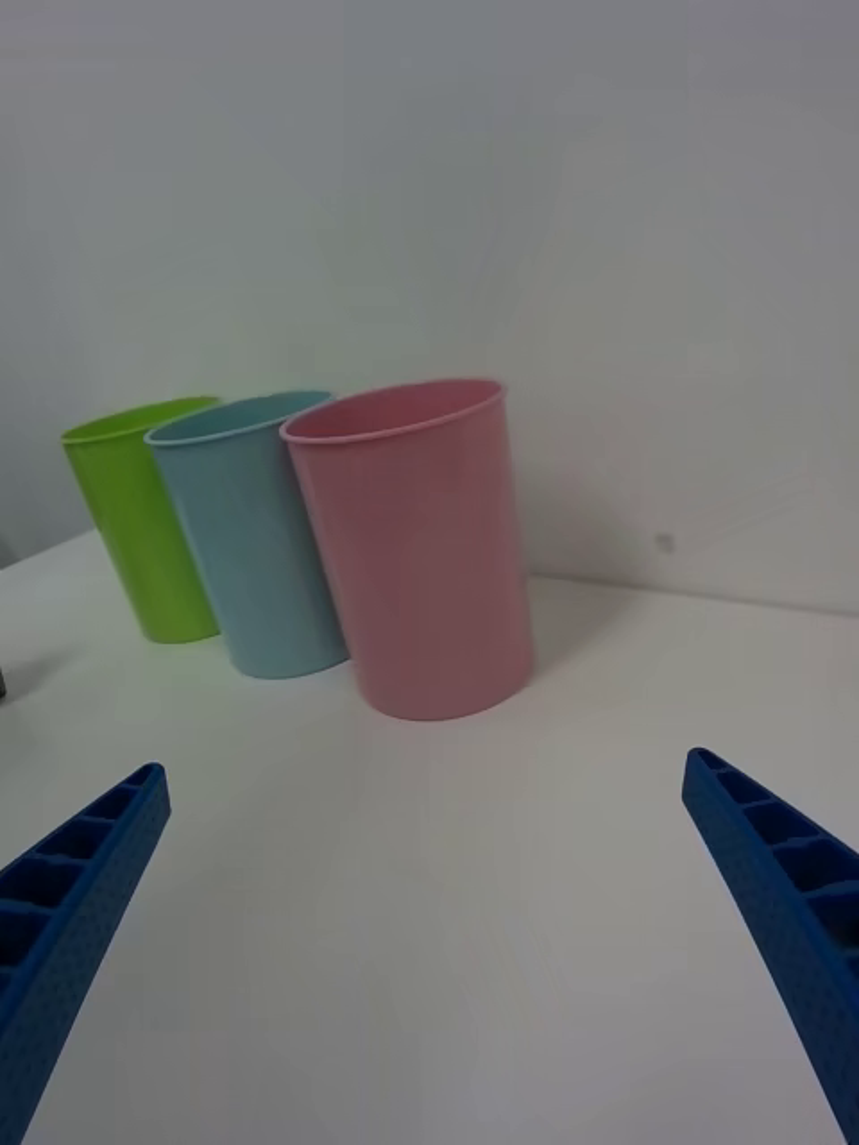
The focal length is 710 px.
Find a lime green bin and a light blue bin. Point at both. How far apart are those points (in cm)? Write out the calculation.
Lime green bin: pixel (142, 516), depth ≈ 64.9 cm
Light blue bin: pixel (251, 534), depth ≈ 54.5 cm
Offset across the image ≈ 12.9 cm
Depth offset = 64.9 - 54.5 = 10.4 cm
Distance = sqrt(offset across the image^2 + depth offset^2) = sqrt(12.9^2 + 10.4^2) = 16.6 cm
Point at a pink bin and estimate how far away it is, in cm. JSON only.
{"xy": [421, 546], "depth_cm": 44.9}
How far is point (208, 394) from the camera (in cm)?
82.4
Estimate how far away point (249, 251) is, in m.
0.689
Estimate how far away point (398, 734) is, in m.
0.511
